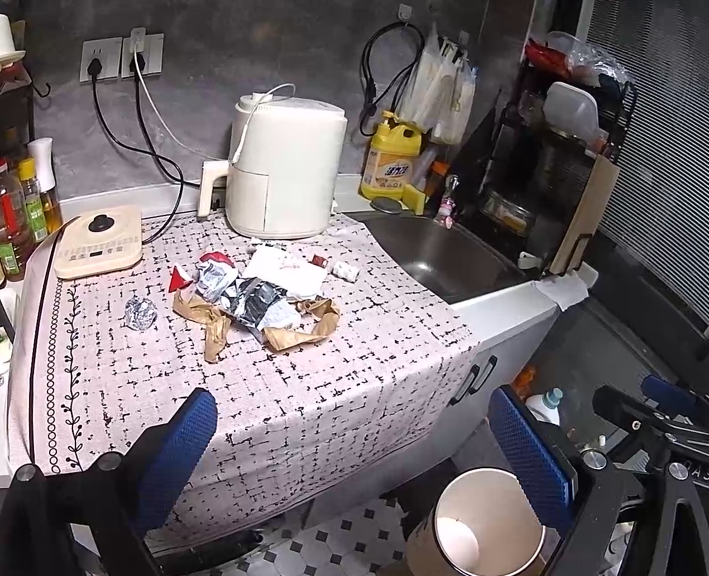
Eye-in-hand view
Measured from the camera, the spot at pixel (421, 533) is 21.5 inches away.
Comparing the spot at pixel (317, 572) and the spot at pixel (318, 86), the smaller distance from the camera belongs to the spot at pixel (318, 86).
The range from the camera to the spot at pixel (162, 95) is 20.9 inches.
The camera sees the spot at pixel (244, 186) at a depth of 22.2 inches.
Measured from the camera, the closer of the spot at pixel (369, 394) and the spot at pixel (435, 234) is the spot at pixel (369, 394).
